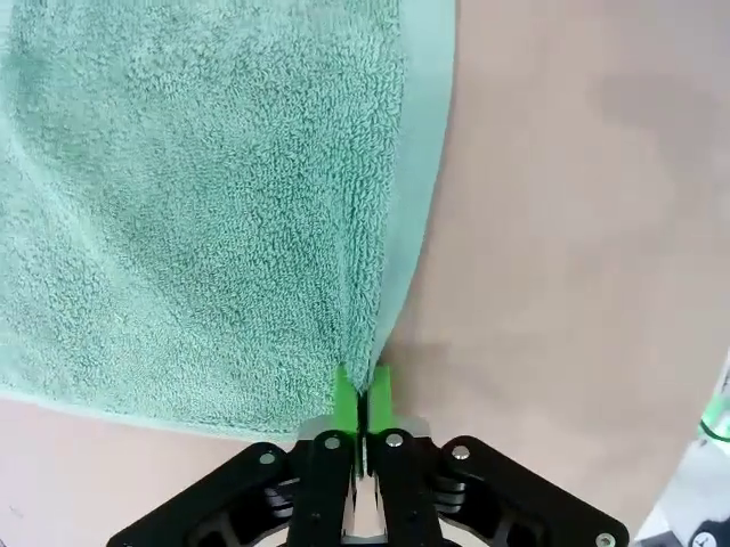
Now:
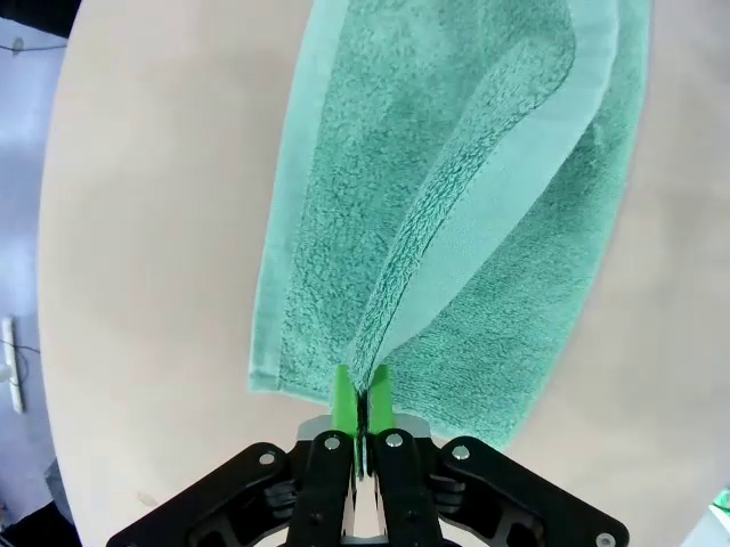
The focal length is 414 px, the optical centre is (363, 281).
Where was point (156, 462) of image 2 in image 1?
[0, 473]
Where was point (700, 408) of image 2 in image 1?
[570, 329]
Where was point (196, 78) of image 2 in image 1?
out of view
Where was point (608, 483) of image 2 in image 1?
hidden
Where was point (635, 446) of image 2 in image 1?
[448, 410]
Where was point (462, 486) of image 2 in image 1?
on the gripper
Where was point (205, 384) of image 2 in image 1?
out of view
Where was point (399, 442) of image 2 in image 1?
on the gripper
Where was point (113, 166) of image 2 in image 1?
out of view
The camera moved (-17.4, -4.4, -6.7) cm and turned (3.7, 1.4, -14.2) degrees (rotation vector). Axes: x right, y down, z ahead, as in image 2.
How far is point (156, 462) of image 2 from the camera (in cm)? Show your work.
Same point in image 1: (0, 473)
Lens distortion: too large to triangulate
Depth by eye ≈ 26.1 cm
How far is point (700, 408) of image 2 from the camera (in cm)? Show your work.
Same point in image 1: (570, 329)
Lens distortion: too large to triangulate
Depth by eye ≈ 21.7 cm
